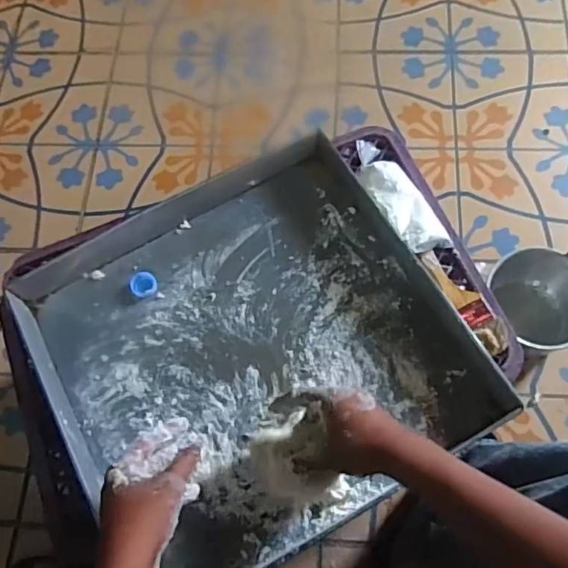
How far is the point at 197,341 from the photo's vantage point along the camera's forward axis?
698 mm

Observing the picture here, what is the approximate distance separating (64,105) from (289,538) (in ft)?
3.42

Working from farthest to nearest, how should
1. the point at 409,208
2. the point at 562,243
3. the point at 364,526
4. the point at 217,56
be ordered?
the point at 217,56 > the point at 562,243 > the point at 364,526 > the point at 409,208

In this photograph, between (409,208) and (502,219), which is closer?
(409,208)

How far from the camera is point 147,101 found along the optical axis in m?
1.24

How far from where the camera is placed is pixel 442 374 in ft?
2.14

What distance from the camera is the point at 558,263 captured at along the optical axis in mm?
901

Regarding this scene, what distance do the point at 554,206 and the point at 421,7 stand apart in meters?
0.57

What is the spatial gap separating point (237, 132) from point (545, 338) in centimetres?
74.8

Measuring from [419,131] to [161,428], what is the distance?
0.86 meters

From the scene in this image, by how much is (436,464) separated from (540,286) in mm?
653

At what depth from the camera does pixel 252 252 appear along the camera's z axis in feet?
2.44

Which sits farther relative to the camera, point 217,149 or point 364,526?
point 217,149

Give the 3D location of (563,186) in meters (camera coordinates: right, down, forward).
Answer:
(0.554, -0.191, 1.075)

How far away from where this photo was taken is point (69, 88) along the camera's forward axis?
1.25m

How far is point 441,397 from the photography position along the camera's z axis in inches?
25.36

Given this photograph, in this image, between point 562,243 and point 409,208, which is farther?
point 562,243

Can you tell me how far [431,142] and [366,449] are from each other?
2.707 feet

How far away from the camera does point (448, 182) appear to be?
1096 millimetres

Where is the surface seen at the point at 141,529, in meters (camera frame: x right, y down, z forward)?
(-0.115, 0.198, 0.430)

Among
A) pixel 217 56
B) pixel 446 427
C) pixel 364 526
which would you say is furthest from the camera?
pixel 217 56

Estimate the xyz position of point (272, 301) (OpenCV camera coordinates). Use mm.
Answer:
(-15, 25, 713)

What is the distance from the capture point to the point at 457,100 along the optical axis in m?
1.19
